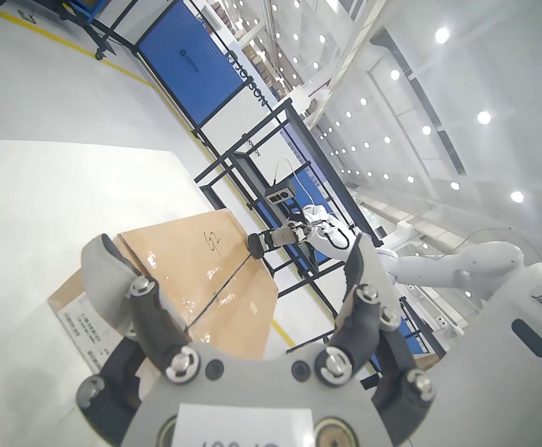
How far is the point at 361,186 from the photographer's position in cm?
596.7

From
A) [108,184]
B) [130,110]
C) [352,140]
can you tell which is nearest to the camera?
[108,184]

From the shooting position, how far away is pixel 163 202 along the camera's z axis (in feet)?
1.856

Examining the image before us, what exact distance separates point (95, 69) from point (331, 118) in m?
5.245

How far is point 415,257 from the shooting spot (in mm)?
591

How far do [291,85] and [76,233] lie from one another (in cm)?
651.8

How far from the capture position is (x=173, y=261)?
243 millimetres

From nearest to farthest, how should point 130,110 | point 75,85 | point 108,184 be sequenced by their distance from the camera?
point 108,184 → point 75,85 → point 130,110

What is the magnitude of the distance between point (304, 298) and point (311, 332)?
548 mm

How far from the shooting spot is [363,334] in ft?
0.205

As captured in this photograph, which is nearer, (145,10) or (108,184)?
(108,184)

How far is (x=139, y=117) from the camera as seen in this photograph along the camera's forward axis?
80.40 inches

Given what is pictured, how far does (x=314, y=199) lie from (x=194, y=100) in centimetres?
234.2

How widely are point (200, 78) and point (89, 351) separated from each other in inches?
139.39

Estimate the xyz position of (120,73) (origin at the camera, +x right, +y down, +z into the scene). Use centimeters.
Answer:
(-159.9, -177.4, 218.9)

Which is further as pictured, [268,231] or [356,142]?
[356,142]

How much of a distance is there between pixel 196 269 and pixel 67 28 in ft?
10.206

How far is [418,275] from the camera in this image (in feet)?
1.849

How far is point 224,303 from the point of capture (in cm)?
28.4

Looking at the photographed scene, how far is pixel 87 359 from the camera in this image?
237mm

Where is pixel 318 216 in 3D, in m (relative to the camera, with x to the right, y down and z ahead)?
(0.156, -0.027, 0.533)

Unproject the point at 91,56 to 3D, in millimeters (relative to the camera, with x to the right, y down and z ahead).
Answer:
(-1704, -1738, 1863)

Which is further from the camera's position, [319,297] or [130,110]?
[319,297]
